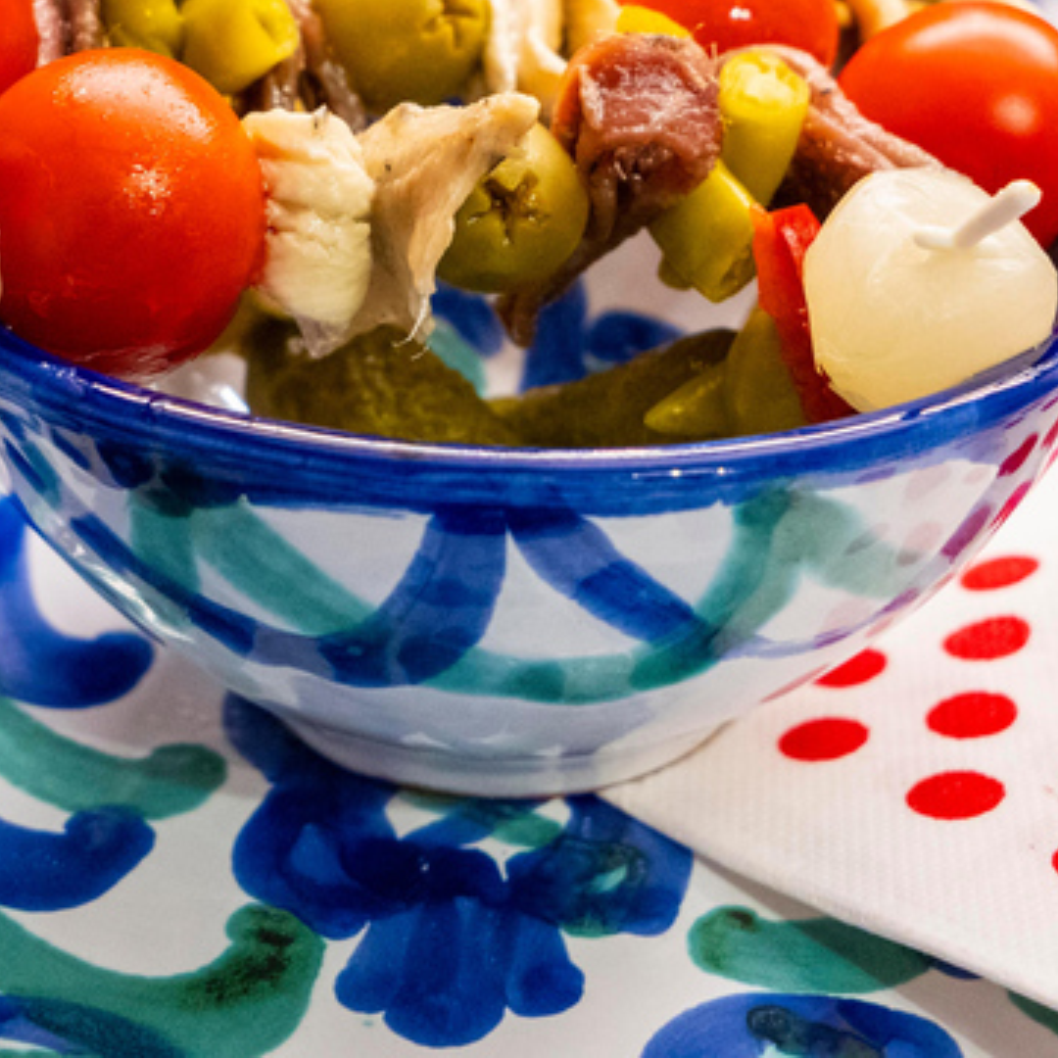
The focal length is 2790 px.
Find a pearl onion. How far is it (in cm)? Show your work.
Position in the image: (918, 289)
Opposite edges: (806, 304), (1053, 274)
Span in pixels = sqrt((1053 - 806)^2 + (304 - 274)^2) = 249 px
Actual span: about 2.2 cm
Distance from the camera = focal length * actual span / span in pixels = 2790 * 2.2 / 249 = 24.7 cm
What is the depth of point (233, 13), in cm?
27.6
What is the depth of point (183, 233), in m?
0.250
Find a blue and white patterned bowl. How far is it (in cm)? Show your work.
Position in the image: (527, 536)
Opposite edges: (77, 562), (1038, 474)
Span in pixels = sqrt((1038 - 77)^2 + (562 - 474)^2) = 965 px
Actual span: about 8.5 cm
Distance from the camera = focal length * actual span / span in pixels = 2790 * 8.5 / 965 = 24.6 cm
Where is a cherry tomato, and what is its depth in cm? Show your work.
Position in the image: (121, 210)
Opposite edges: (92, 51), (151, 371)
Span in pixels = sqrt((151 - 92)^2 + (371 - 51)^2) = 325 px
Actual span: about 2.9 cm
Distance from the camera = focal length * actual span / span in pixels = 2790 * 2.9 / 325 = 24.9 cm
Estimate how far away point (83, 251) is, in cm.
24.8
